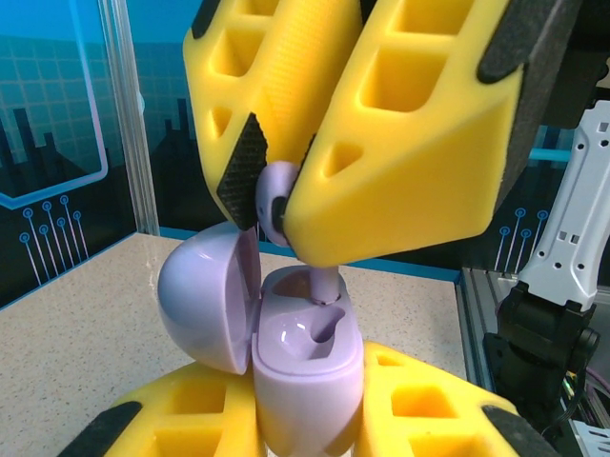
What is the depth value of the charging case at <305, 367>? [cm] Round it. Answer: 6 centimeters
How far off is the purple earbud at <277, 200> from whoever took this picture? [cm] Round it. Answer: 6 centimeters
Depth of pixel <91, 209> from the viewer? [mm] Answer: 767 millimeters
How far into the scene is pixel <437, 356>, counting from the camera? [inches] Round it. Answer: 20 inches
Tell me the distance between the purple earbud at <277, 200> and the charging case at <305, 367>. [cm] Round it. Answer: 3 centimeters
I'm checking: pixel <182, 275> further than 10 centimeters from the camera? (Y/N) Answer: N
